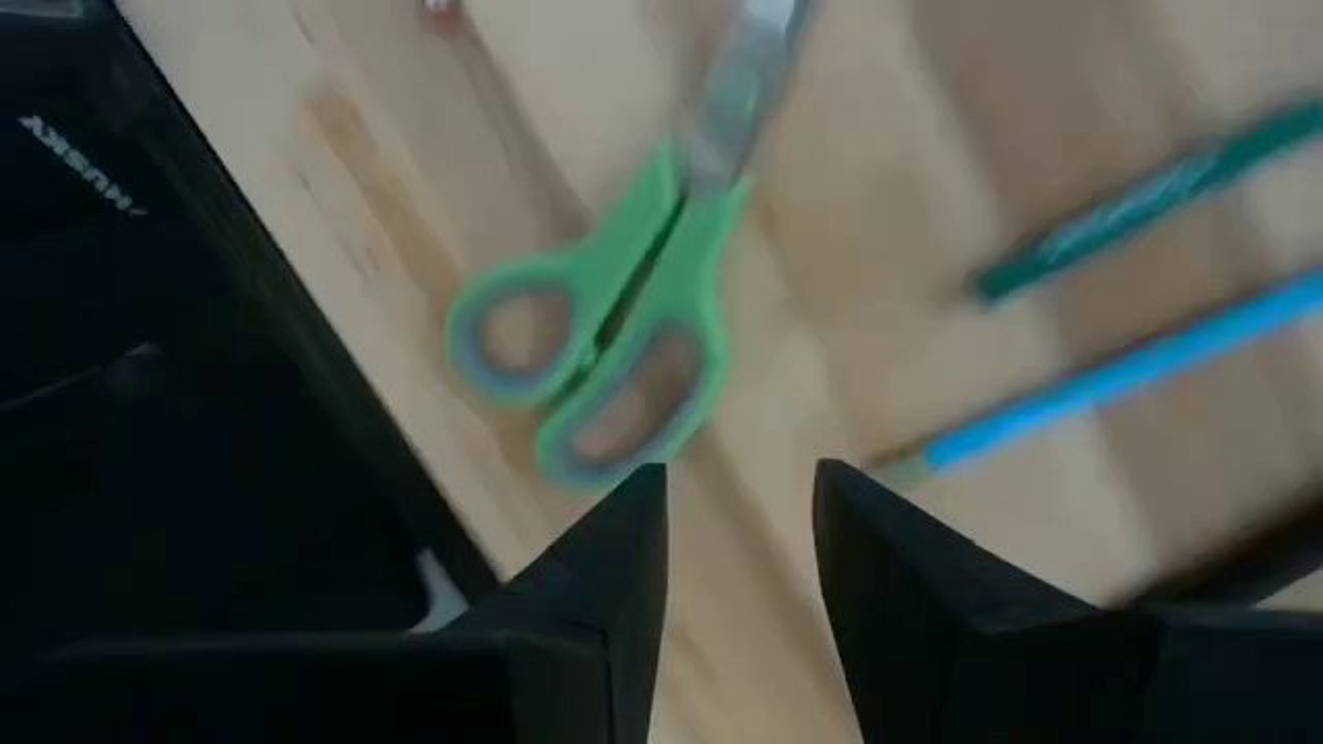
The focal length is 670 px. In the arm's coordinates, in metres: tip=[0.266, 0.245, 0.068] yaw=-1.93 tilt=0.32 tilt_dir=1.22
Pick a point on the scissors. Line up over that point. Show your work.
Scissors: at (619, 339)
Where the gripper would land: (805, 347)
Error right in the image ≈ -0.051 m
Error up in the image ≈ -0.002 m
Image right, in the arm's axes = (cos(yaw), sin(yaw)) = (cos(-1.93), sin(-1.93)) = (-0.352, -0.936)
Image up, in the arm's axes = (-sin(yaw), cos(yaw)) = (0.936, -0.352)
Move = error right * image right + error up * image up = -0.051 * (-0.352, -0.936) + (-0.002) * (0.936, -0.352) = (0.016, 0.048) m
New position = tip + move = (0.266, 0.245) + (0.016, 0.048) = (0.282, 0.293) m
Length of the move = sqrt(0.016^2 + 0.048^2) = 0.051 m
Lined up to begin with (within 0.02 m)? 0.051 >= 0.02, so no
